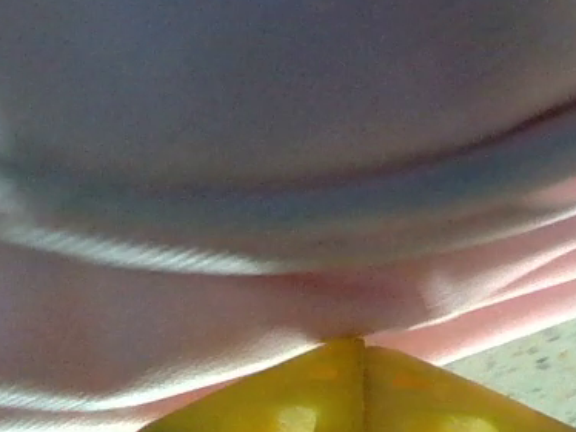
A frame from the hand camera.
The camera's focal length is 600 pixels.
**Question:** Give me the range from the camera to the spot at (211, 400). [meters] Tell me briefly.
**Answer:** The depth of the spot at (211, 400) is 0.075 metres.

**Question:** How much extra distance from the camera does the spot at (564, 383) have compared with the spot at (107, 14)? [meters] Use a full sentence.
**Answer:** The difference in camera distance, the spot at (564, 383) minus the spot at (107, 14), is 0.044 metres.

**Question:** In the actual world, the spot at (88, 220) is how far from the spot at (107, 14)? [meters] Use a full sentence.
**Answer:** The distance of the spot at (88, 220) from the spot at (107, 14) is about 0.037 metres.

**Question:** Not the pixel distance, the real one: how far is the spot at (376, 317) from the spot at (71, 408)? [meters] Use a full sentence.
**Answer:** The segment joining the spot at (376, 317) and the spot at (71, 408) has a length of 0.068 metres.

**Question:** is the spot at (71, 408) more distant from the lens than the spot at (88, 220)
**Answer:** yes

